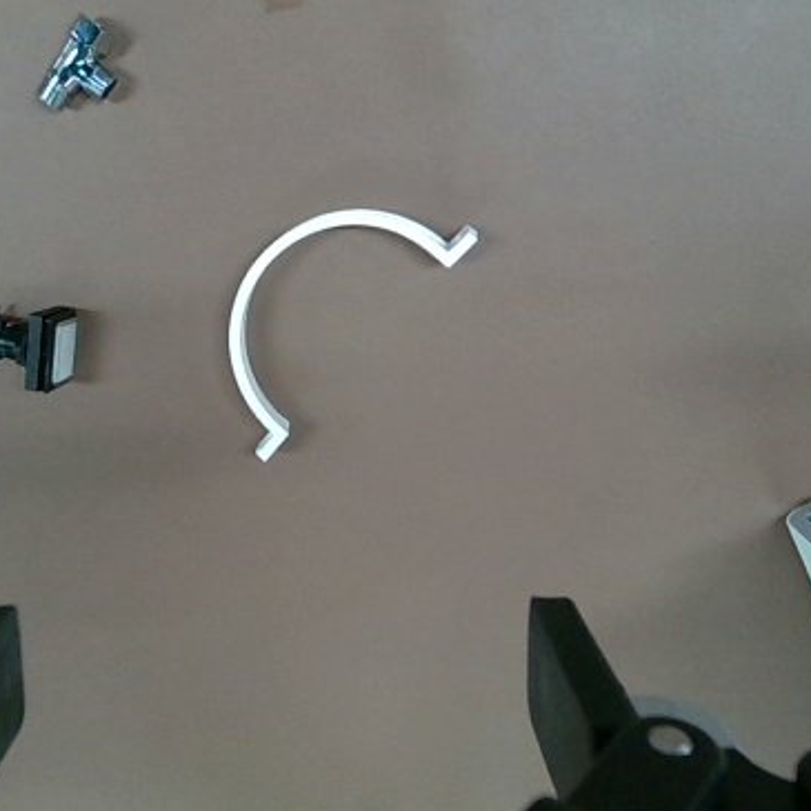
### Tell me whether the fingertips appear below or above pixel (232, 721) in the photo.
Above

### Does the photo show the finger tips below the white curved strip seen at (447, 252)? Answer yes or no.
Yes

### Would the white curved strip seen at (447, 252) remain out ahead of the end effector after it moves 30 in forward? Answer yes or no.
No

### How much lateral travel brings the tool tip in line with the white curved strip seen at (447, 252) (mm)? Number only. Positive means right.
80

